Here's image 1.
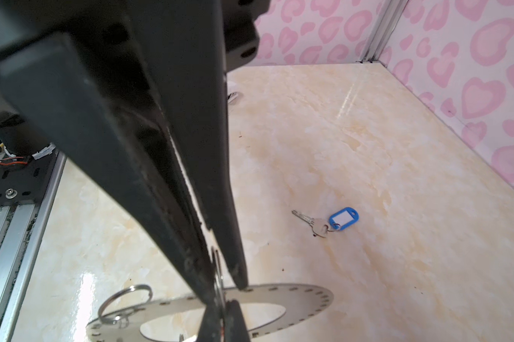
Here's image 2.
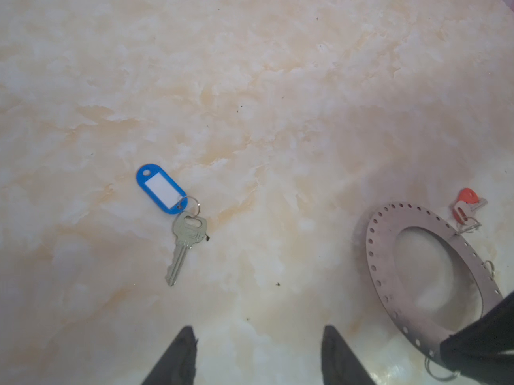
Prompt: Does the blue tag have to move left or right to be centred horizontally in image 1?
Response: left

